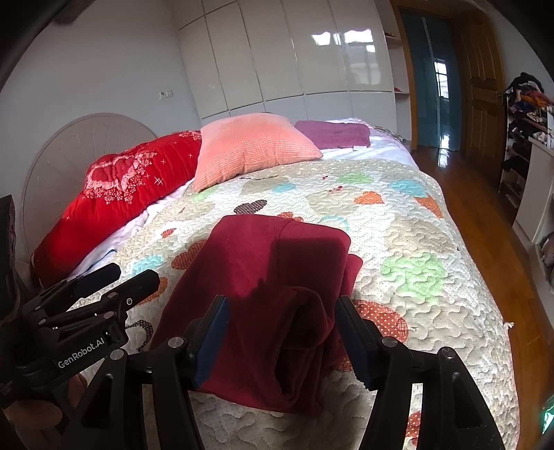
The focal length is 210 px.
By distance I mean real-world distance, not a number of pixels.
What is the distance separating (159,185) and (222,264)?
23.44 inches

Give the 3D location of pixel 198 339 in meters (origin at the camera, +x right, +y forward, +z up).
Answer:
(-0.033, 0.078, -0.039)

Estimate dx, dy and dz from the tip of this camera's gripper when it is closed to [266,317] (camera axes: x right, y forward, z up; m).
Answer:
(-0.010, 0.033, -0.020)

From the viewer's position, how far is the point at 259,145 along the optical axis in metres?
0.59

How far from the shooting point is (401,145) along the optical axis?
72.1 centimetres

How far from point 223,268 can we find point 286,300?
0.364 ft

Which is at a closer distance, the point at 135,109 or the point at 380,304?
the point at 380,304

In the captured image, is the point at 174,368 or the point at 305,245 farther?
the point at 305,245

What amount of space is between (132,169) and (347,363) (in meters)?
0.81

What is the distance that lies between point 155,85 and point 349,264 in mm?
2393

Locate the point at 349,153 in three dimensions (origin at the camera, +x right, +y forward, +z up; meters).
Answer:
(0.247, 0.664, 0.320)

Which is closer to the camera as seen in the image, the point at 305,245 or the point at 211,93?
the point at 305,245

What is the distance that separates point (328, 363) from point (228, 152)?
600 mm

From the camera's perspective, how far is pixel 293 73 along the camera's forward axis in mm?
1527

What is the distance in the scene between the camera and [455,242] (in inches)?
10.75

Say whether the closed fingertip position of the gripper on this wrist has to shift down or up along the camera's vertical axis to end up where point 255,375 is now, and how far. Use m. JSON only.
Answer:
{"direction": "down", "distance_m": 0.059}

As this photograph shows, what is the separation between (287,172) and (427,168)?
2.03 meters

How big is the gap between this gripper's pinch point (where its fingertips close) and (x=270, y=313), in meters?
0.04

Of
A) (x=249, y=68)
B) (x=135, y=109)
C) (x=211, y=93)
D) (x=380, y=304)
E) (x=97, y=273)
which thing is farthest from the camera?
(x=211, y=93)

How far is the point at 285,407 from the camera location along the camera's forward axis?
12.4 cm

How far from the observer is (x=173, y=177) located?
0.70 meters

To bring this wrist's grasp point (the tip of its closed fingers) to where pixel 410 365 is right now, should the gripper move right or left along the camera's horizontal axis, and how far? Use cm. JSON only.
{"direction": "right", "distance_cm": 4.7}

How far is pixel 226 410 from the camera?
163 mm

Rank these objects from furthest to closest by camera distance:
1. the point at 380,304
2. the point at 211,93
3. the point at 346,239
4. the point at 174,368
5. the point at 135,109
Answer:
the point at 211,93 > the point at 135,109 > the point at 346,239 > the point at 380,304 > the point at 174,368

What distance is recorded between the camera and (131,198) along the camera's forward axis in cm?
57.8

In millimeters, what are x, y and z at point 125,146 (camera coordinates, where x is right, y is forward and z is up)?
(-1264, 1290, 821)

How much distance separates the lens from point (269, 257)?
0.793 ft
